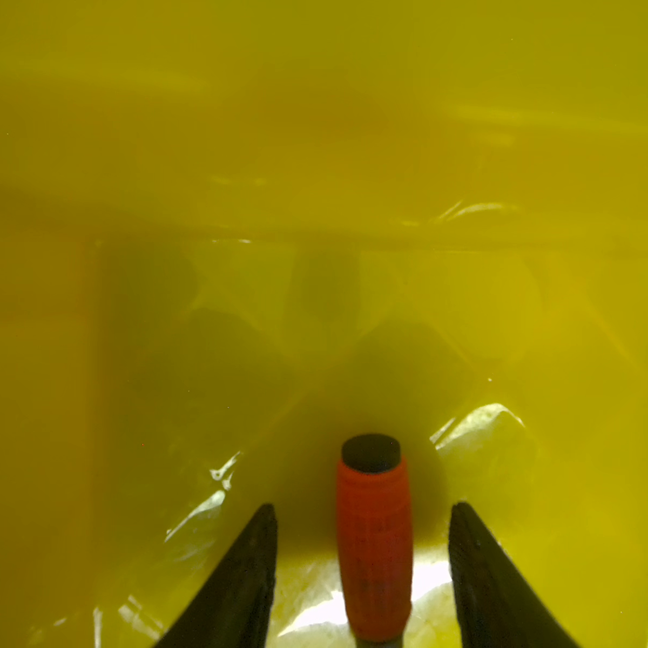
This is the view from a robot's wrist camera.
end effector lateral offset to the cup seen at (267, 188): not visible
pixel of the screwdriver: (373, 539)
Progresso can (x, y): not visible
